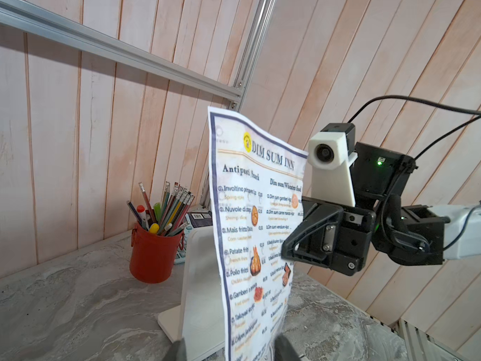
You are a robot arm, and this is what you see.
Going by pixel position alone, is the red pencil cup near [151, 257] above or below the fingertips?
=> above
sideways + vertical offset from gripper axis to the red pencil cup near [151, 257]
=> 6.0 inches to the left, then 7.8 inches down
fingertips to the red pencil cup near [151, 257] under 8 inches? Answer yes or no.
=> no
